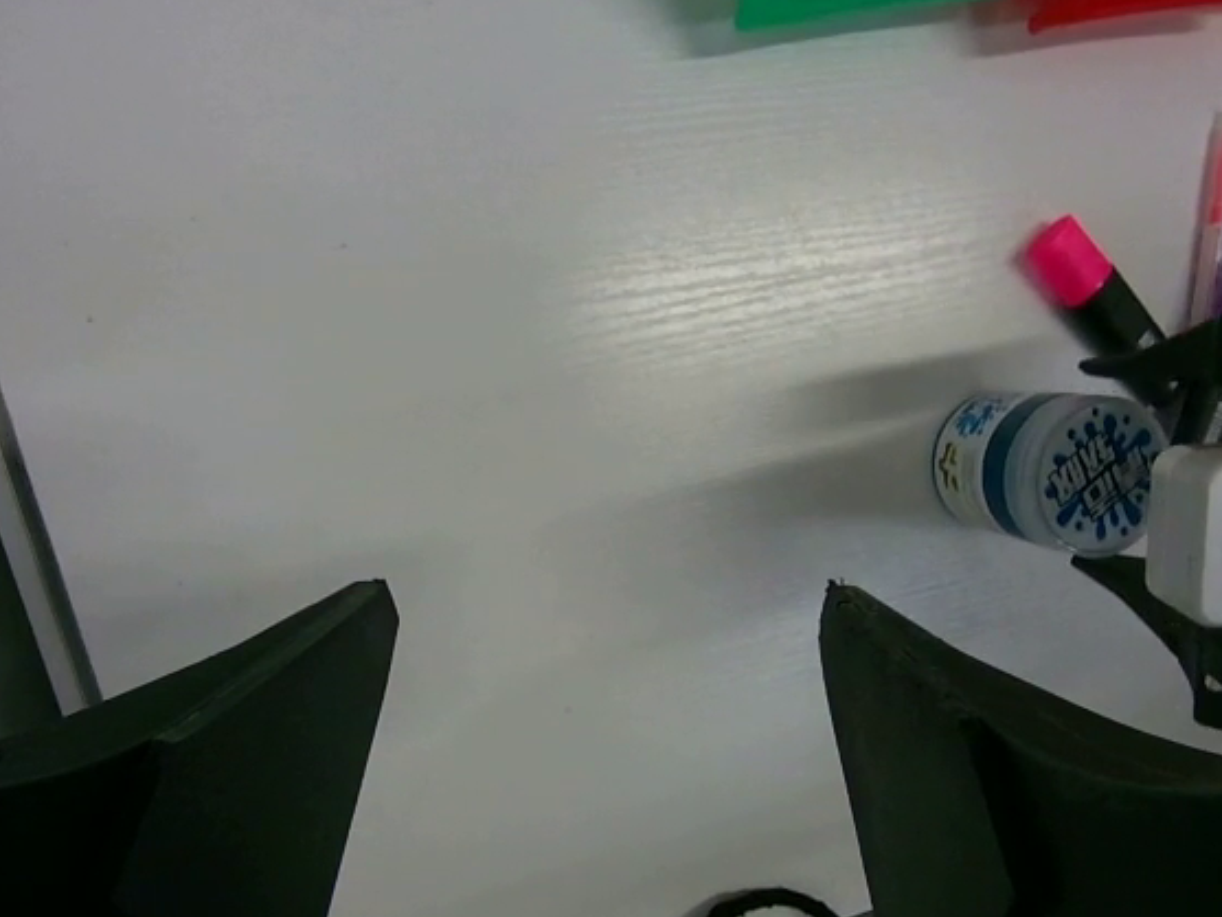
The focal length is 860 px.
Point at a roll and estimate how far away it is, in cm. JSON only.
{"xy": [1047, 466], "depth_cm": 32.6}
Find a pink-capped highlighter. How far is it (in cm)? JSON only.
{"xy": [1080, 275], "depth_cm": 38.0}
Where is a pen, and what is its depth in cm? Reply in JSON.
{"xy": [1218, 191], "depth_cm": 40.5}
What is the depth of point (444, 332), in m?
0.34
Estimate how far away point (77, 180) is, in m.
0.30
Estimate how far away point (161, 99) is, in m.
0.30
